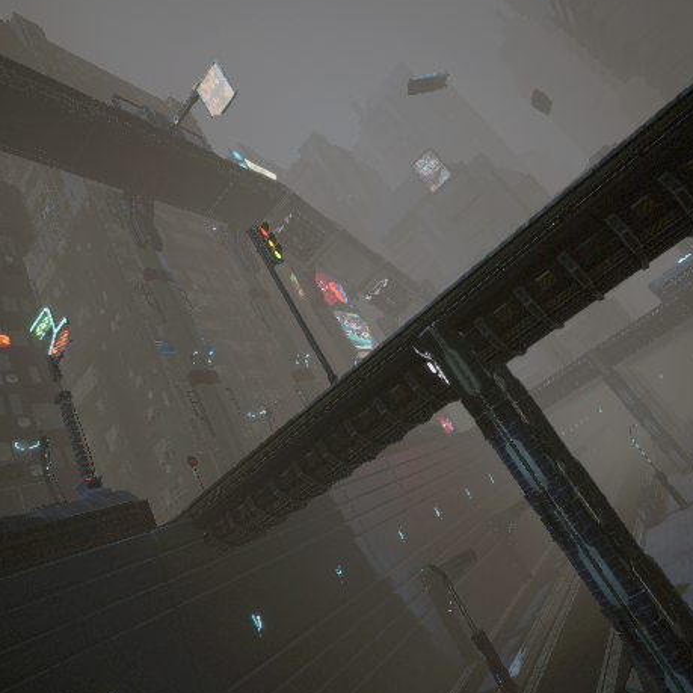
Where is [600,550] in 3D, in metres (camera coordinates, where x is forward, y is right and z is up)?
(12.07, 6.21, -4.98)

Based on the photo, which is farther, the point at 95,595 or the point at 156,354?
the point at 156,354

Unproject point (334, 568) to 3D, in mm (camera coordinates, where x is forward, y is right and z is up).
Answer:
(23852, -612, -10843)

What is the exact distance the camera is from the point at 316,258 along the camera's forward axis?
169 feet

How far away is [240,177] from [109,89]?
123ft

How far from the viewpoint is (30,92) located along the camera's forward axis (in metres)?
27.8

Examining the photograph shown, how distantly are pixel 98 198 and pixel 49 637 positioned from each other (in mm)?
40541

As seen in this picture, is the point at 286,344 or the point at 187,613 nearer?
the point at 187,613

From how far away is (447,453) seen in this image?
133 ft

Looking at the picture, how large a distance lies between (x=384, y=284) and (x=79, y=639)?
4600cm

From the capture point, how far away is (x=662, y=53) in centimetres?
6316

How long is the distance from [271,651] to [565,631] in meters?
14.0

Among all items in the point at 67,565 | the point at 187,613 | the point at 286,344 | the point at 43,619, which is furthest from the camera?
the point at 286,344

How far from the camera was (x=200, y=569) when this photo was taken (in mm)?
18552

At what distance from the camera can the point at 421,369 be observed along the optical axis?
14.4 meters

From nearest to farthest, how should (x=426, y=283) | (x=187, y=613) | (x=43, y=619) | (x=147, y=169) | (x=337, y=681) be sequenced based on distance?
1. (x=43, y=619)
2. (x=187, y=613)
3. (x=337, y=681)
4. (x=147, y=169)
5. (x=426, y=283)

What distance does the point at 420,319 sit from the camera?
13.9 meters

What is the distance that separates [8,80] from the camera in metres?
26.7

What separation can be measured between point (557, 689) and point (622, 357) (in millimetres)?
31520

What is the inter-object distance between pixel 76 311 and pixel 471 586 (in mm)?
42476

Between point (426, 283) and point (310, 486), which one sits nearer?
point (310, 486)

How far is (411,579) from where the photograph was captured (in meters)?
27.3

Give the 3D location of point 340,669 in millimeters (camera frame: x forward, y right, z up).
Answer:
(20494, -272, -13530)
